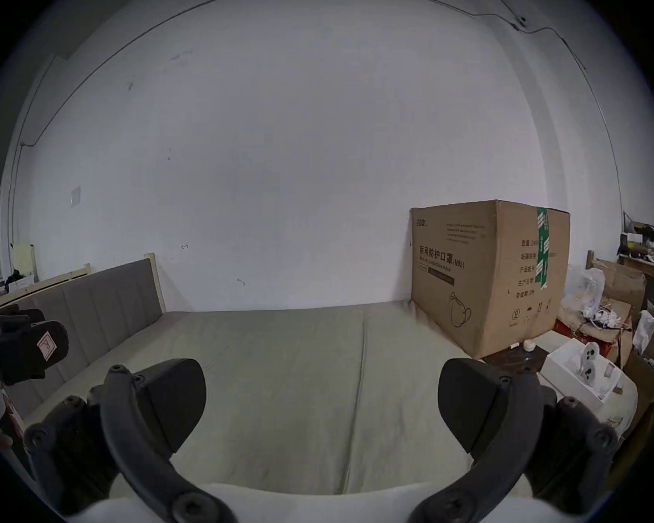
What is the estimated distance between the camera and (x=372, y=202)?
1019 mm

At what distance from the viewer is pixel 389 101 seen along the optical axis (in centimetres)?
90.6

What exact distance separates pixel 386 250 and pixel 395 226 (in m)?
0.14

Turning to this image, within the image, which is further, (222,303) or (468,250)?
(222,303)

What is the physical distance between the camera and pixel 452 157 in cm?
97.6

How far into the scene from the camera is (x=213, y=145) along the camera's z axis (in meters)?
0.92

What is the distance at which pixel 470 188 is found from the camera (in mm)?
1016

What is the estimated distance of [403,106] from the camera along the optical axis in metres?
0.91

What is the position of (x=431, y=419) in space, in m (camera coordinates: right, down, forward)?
(0.242, 0.358, 0.346)

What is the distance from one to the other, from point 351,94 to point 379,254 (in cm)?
89.3

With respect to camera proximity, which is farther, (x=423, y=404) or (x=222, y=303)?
(x=222, y=303)

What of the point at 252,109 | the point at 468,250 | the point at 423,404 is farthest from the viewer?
the point at 252,109

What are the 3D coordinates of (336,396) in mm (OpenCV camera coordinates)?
(28, 347, 467)

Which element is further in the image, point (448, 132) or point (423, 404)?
point (448, 132)

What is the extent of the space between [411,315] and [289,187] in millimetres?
853

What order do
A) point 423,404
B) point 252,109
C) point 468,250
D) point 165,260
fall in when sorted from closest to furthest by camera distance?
point 423,404
point 468,250
point 252,109
point 165,260

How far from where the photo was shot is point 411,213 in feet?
3.40

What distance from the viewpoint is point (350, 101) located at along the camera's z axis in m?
0.91

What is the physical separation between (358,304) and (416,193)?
0.67 metres

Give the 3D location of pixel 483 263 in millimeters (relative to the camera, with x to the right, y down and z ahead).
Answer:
(473, 4, 520)

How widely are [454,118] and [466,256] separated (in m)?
0.96

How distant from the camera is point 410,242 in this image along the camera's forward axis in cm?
106.5

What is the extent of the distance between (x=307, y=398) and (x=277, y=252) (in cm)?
73.4
